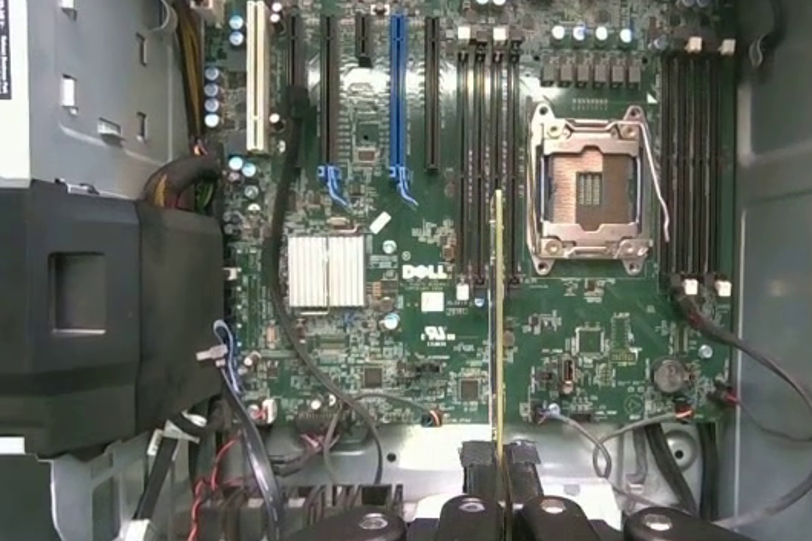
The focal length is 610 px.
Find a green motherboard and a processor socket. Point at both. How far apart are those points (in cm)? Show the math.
Green motherboard: pixel (452, 65), depth ~ 36.2 cm
Processor socket: pixel (584, 175), depth ~ 36.6 cm
Gap across the image ~ 10.3 cm
Depth gap = 36.6 - 36.2 = 0.4 cm
Total distance = sqrt(gap across the image**2 + depth gap**2) = sqrt(10.3**2 + 0.4**2) = 10.3 cm
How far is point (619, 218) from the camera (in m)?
0.37
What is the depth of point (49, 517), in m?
0.34
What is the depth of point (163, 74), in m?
0.32
